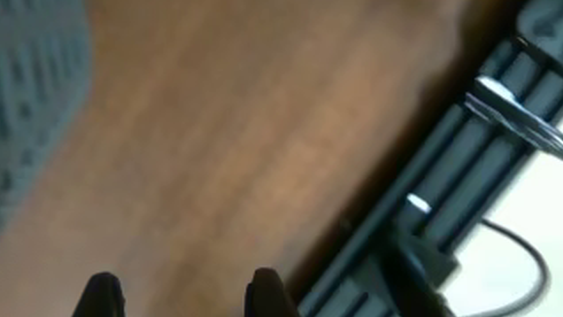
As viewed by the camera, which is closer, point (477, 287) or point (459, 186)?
point (459, 186)

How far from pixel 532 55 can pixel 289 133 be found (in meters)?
0.15

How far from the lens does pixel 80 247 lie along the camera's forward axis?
1.243 ft

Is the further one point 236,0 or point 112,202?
point 112,202

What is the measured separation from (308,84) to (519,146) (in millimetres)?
128

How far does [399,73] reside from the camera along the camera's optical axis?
1.162 ft

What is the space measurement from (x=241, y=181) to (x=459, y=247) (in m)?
0.14

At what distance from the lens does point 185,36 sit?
1.117 feet

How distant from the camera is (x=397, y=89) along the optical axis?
357 mm

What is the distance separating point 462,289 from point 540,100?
13.7 centimetres

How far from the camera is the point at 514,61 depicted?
33.5 cm

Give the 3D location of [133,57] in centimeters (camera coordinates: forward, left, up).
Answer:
(34.3, 9.1, 6.2)

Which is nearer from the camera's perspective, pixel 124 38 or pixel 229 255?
pixel 124 38

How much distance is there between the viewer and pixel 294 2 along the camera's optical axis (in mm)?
338

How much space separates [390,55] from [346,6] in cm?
4.1

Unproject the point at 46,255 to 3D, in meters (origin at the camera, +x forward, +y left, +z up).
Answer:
(0.380, 0.157, -0.065)

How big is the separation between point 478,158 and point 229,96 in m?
0.15

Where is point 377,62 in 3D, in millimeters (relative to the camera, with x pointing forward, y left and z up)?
(351, -58, 58)

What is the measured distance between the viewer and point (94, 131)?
355 millimetres

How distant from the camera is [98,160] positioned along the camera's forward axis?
0.36 meters

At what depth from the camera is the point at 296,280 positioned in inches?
15.50
